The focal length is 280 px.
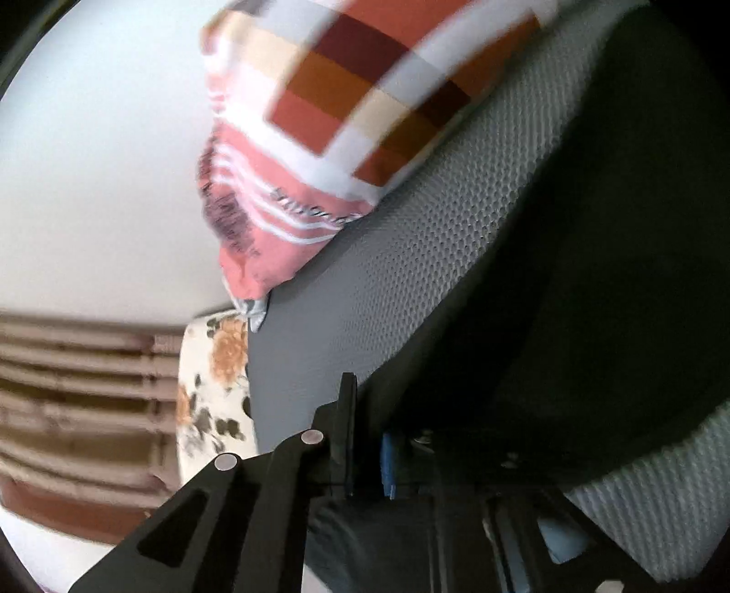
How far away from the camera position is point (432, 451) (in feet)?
0.246

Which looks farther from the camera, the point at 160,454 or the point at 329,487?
the point at 160,454

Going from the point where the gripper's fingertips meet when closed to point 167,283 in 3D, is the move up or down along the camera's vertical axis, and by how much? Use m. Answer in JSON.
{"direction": "up", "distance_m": 0.113}

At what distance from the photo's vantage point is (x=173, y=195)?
1.303 ft

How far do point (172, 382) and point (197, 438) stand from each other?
13.40 inches

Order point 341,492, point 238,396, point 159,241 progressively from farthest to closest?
point 238,396 → point 159,241 → point 341,492

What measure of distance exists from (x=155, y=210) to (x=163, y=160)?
13.8cm

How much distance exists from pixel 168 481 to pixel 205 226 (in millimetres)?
911

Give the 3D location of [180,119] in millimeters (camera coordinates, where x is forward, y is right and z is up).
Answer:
(267, -260, 270)

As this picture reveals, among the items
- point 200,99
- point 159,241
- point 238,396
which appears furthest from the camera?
point 238,396

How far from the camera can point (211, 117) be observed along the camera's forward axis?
285mm

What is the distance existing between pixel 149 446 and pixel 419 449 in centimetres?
117.3

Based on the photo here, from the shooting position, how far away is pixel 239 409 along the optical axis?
0.615 metres

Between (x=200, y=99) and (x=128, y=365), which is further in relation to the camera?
(x=128, y=365)

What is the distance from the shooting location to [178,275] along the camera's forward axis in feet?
2.143

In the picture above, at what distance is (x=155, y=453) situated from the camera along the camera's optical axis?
0.742 m

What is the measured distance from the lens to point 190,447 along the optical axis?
625 mm

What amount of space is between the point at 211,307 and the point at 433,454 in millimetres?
990

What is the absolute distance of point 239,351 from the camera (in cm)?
66.7

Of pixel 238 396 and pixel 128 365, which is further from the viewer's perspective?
pixel 128 365

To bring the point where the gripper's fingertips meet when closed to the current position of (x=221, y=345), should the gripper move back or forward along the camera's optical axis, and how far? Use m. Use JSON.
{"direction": "forward", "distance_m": 0.570}

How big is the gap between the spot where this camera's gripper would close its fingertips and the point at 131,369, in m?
1.075

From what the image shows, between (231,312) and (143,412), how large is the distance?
56.8cm

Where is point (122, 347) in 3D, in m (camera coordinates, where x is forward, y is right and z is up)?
(0.765, -0.908, -0.144)

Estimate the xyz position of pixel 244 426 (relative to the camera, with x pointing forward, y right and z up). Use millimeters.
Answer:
(599, -288, -283)

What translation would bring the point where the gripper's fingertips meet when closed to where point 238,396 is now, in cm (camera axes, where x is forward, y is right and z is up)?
(49.7, -31.0, -17.9)

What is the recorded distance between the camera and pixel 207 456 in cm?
60.3
